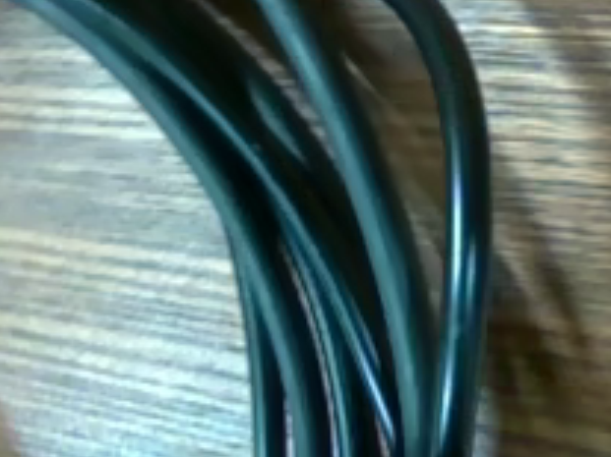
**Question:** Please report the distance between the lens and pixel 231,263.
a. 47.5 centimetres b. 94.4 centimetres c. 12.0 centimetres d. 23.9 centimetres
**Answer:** c

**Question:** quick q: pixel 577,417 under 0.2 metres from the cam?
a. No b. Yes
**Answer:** b

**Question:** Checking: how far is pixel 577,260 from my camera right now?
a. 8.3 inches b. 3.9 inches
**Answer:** b

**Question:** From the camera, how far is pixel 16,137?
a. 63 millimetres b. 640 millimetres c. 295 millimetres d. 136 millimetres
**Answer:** d

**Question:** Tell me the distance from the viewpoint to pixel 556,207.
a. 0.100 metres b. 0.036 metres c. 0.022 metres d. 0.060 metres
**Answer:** a

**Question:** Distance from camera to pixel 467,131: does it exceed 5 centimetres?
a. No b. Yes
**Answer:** b

